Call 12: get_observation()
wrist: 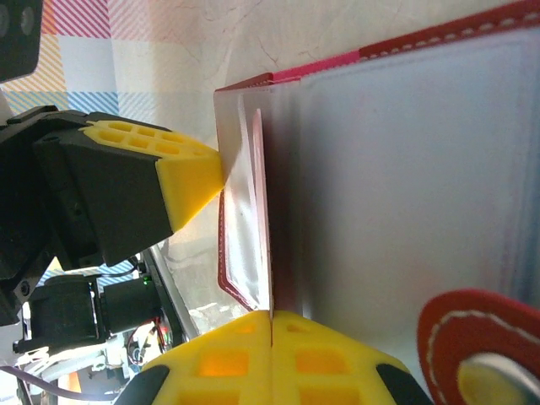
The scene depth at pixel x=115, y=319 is 39.3 cm.
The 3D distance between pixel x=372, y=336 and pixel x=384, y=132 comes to 5.5 cm.
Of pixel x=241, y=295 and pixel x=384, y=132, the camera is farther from pixel x=241, y=295.
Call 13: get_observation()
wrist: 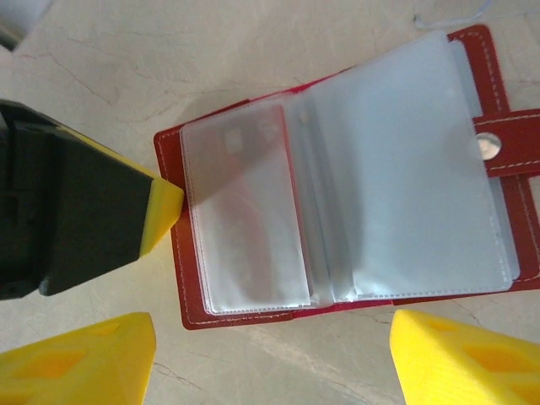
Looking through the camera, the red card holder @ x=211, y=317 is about 16.2 cm away.
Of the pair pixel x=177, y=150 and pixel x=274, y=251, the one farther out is pixel x=177, y=150.
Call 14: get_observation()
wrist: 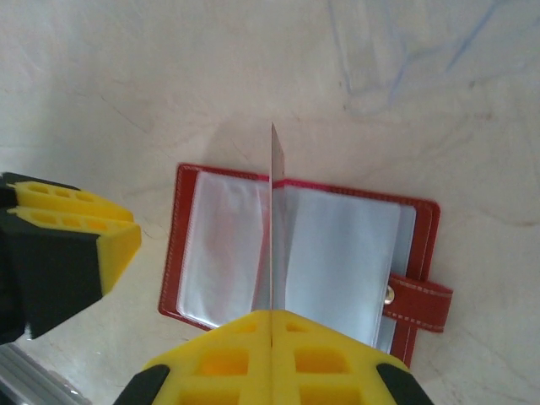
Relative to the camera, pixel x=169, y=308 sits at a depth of 22.9 cm.
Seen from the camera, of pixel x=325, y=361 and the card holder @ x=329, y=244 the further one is the card holder @ x=329, y=244.
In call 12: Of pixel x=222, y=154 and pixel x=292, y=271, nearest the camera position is pixel x=292, y=271.
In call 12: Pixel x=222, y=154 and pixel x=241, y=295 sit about 6.7 cm from each other.
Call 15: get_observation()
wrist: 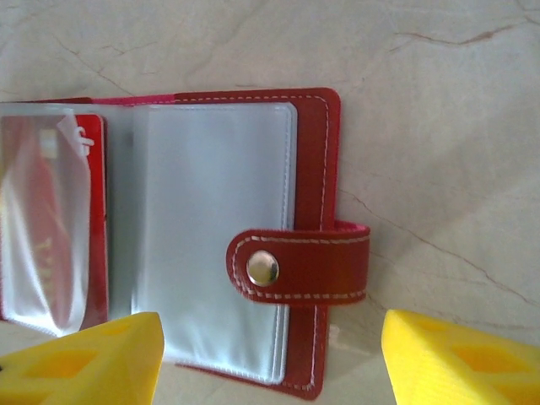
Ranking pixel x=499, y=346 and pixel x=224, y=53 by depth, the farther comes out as pixel x=224, y=53.
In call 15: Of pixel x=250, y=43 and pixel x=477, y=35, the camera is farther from pixel x=250, y=43.
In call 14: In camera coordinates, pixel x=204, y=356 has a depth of 6.9 cm.
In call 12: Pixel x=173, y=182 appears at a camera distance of 13.8 cm.
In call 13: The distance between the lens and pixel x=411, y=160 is 12.6 cm.
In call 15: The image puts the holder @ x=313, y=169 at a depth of 10.5 cm.
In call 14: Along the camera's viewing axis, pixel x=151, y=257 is 23.7 cm out.
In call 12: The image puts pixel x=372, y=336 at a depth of 9.0 cm.
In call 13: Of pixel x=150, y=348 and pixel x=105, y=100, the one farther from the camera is pixel x=105, y=100.
